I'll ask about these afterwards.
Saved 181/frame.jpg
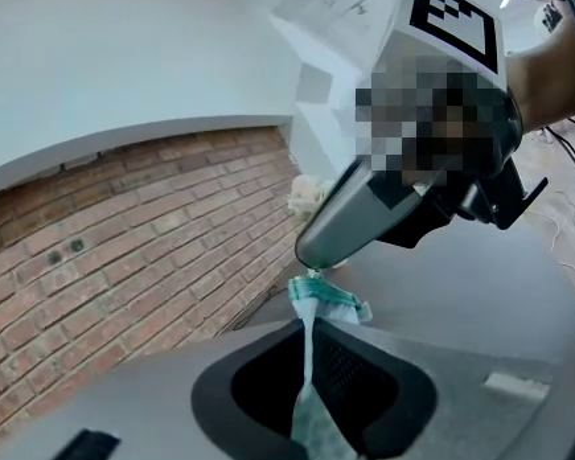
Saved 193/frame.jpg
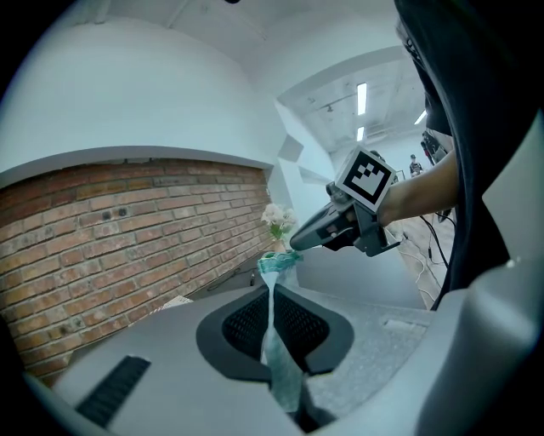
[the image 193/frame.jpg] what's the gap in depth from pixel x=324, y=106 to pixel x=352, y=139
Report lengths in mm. The gap is 1506mm.
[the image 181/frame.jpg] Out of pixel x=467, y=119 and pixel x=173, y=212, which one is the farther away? It would be pixel x=173, y=212.
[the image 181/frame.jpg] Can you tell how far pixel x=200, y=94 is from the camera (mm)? Approximately 637mm.
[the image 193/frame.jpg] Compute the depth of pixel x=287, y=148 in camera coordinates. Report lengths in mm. Maybe 1089mm.
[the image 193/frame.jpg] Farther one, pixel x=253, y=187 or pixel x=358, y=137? Farther: pixel x=358, y=137
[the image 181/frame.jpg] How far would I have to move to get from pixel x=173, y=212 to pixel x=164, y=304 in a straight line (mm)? roughly 293mm
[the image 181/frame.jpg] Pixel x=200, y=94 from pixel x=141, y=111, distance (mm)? The distance is about 243mm.
